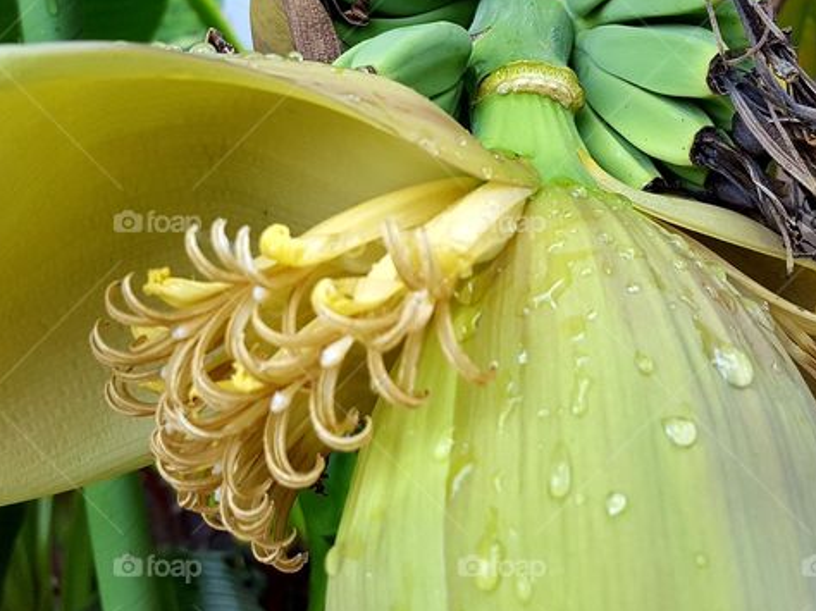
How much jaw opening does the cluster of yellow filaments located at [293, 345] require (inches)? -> roughly 3.1 inches
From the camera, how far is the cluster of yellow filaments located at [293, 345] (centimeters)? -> roughly 47.9 centimeters
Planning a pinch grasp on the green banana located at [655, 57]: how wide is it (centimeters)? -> roughly 2.1 centimeters
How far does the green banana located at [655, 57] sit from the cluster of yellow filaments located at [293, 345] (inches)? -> roughly 6.9 inches
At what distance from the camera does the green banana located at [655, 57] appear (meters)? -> roughly 0.583 meters
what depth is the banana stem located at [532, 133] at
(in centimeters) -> roughly 56.3 centimeters
